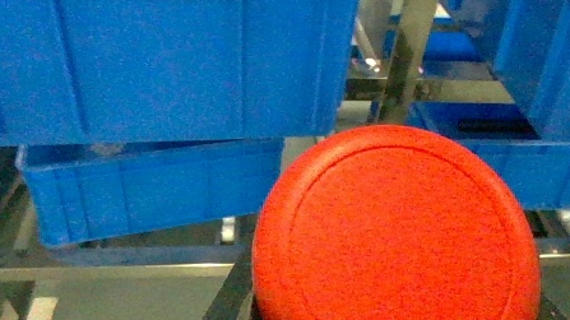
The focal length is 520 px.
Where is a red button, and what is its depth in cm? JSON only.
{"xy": [397, 265], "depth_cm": 6.7}
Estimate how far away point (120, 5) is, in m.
0.37
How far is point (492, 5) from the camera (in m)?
0.62
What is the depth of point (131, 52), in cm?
39.8
